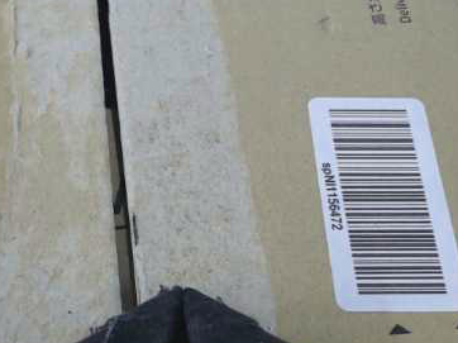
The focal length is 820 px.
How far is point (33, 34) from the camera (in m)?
0.196
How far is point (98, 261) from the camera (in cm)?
16.7
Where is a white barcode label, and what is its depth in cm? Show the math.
Position in the image: (394, 251)
Edge pixels: (324, 214), (444, 196)
Apparent span = √((444 - 324)² + (214 - 196)²) = 121 px
Actual span ≈ 2.7 cm
Depth = focal length × actual span / apparent span = 820 × 2.7 / 121 = 18.3 cm
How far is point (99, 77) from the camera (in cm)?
19.0
